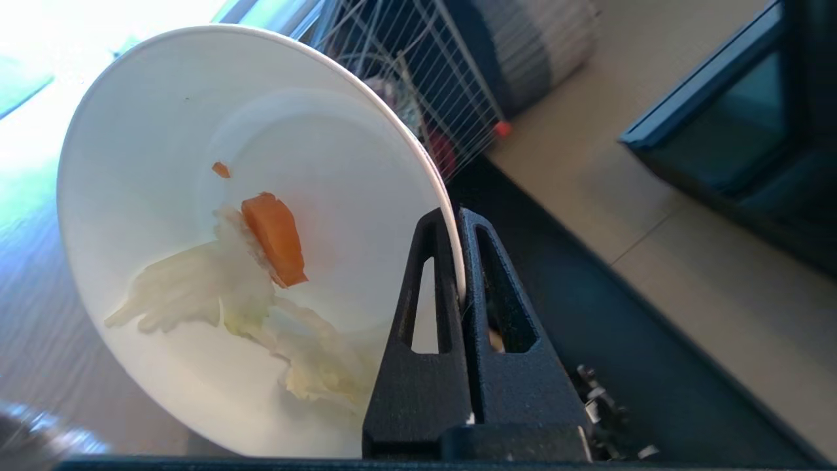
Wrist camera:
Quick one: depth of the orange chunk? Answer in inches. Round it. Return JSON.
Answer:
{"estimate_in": 6}
